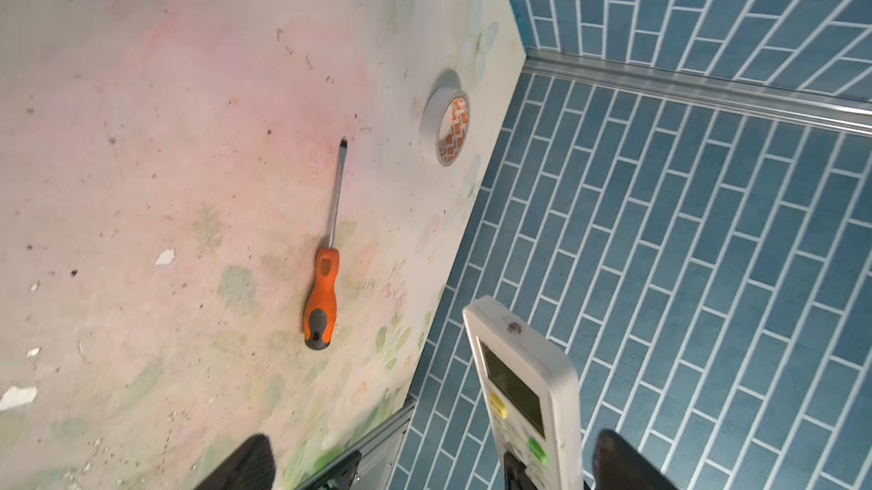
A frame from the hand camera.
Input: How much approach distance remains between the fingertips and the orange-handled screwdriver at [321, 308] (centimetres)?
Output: 23.2 centimetres
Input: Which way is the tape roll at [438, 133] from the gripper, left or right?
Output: right
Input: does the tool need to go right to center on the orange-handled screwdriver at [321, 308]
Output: no
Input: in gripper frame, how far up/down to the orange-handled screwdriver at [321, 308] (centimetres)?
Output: down: 12.9 centimetres
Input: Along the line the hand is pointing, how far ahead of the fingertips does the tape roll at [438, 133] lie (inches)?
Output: 15.3 inches
